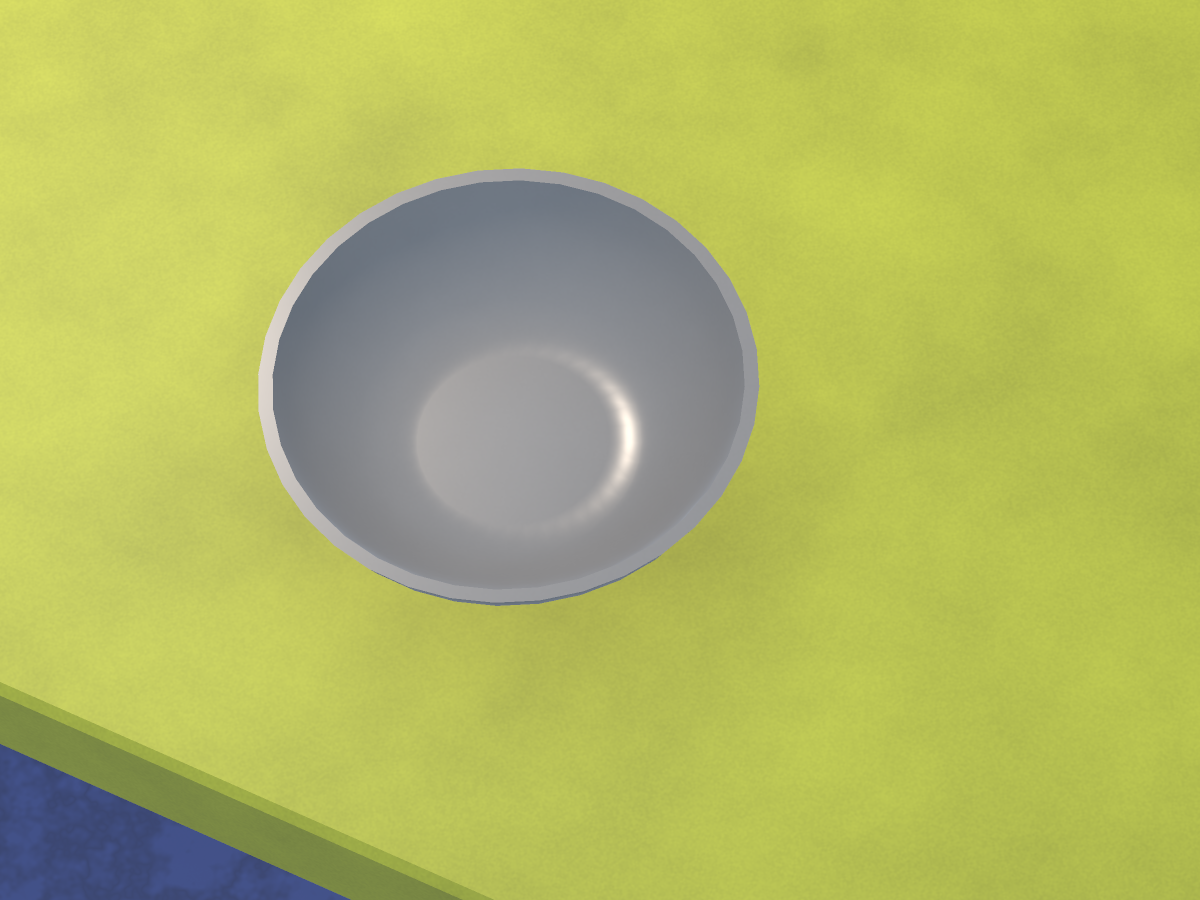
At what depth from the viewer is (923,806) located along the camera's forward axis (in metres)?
1.043

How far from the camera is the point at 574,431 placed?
1084 millimetres

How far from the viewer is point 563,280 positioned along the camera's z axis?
1.094 m

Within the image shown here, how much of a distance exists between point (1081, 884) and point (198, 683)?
18.6 cm

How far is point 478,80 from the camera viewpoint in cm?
113.2

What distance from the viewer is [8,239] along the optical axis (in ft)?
3.659

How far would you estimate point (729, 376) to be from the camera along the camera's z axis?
1.068 metres

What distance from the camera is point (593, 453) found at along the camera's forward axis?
1.081m

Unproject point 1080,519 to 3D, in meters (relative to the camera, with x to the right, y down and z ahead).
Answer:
(0.100, 0.015, 1.075)

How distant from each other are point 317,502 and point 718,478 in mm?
82

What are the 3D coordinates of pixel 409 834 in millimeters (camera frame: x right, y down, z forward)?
(-39, 78, 1043)

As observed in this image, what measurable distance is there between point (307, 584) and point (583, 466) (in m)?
0.063

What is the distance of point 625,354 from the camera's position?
1090mm

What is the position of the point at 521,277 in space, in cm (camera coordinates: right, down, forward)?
(-1.7, -3.7, 109.5)

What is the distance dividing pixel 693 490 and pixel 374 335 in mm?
80

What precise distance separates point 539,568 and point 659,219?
79 mm

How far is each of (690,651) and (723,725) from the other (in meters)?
0.018

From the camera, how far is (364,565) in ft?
3.415
